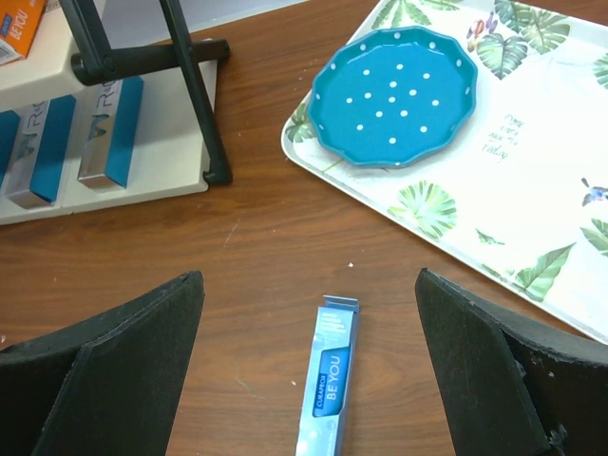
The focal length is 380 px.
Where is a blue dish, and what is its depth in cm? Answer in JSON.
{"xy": [393, 95], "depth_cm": 44.8}
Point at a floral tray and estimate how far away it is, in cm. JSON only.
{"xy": [511, 199], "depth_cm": 38.4}
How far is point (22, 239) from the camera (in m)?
0.574
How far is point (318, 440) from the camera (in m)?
0.340
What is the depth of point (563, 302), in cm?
34.4
